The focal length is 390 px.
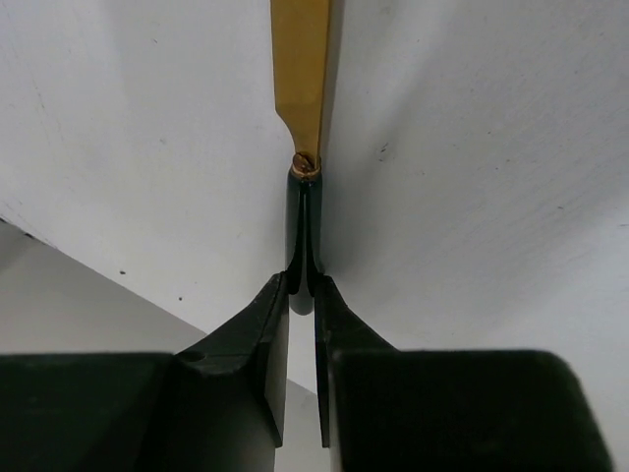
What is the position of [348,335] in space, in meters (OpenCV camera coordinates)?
(0.007, 0.021, 0.086)

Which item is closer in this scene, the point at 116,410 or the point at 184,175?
the point at 116,410

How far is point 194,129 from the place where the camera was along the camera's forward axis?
117 mm

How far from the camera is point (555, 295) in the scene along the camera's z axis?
4.22 inches

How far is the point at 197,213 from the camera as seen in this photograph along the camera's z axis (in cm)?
15.7

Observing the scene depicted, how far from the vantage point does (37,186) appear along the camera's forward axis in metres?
0.211

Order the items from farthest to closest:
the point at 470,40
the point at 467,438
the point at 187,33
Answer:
1. the point at 187,33
2. the point at 470,40
3. the point at 467,438

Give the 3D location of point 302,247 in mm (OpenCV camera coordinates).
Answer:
(-5, 2, 131)

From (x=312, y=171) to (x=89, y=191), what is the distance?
0.443 feet

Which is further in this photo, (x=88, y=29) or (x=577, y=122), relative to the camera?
(x=88, y=29)

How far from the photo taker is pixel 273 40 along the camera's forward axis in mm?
79

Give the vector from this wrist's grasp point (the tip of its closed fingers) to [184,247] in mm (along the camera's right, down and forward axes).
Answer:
(-60, -13, 40)

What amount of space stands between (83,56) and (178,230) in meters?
0.081

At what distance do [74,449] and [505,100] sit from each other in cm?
8.2

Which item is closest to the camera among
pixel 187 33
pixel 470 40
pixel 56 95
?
pixel 470 40

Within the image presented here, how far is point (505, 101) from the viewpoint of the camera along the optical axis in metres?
0.073

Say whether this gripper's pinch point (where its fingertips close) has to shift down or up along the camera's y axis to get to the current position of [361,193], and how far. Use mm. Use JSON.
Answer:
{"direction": "up", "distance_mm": 30}

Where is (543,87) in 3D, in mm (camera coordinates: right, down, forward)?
(41, -28, 68)

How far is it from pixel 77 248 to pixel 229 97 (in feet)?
0.737

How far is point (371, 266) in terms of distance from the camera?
0.135 metres

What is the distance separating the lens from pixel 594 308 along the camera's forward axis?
0.343 feet

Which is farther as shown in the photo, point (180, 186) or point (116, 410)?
point (180, 186)

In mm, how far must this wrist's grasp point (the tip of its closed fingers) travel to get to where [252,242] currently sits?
27

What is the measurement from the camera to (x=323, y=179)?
0.110m

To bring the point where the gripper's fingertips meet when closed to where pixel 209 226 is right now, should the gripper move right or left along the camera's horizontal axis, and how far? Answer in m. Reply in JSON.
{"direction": "left", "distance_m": 0.039}

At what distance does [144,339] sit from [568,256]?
0.410 metres
